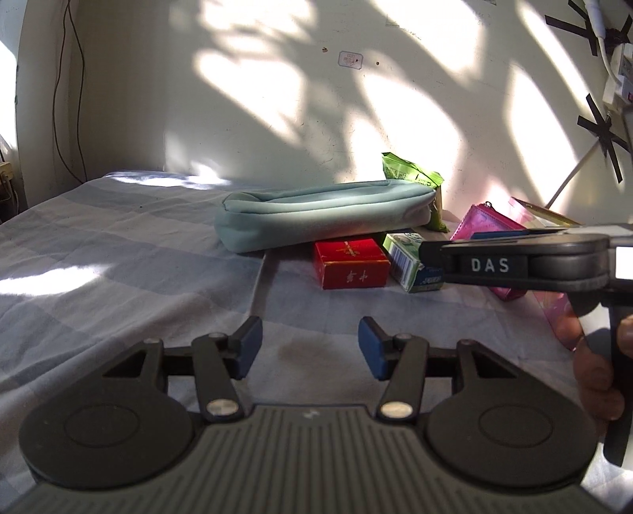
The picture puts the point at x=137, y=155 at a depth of 18.6 inches.
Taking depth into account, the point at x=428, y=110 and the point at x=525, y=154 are 7.4 inches apart.
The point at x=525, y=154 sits 14.8 inches from the camera.
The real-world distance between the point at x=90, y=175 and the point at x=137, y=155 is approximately 6.0 inches.
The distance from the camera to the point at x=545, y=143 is 14.0 inches.
